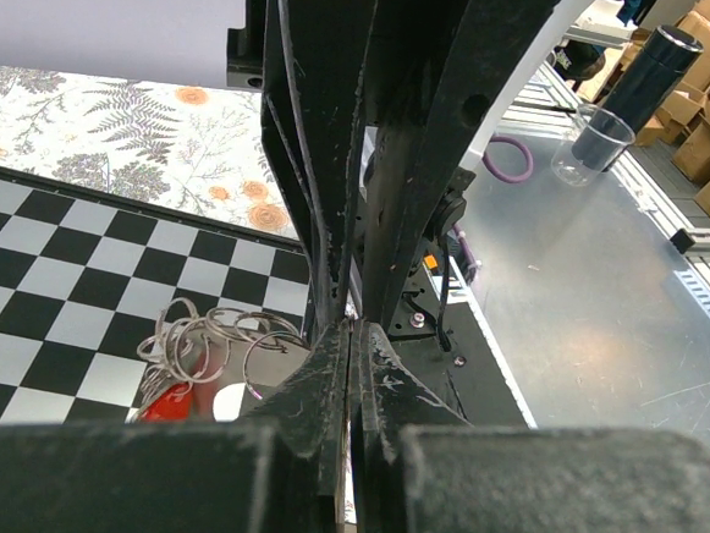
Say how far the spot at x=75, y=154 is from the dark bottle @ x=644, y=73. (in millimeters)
715 millimeters
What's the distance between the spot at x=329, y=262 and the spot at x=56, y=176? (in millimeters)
452 millimeters
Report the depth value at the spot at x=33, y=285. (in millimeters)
394 millimeters
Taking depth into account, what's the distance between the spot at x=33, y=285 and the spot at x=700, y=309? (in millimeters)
725 millimeters
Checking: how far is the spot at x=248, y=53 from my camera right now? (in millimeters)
168 millimeters
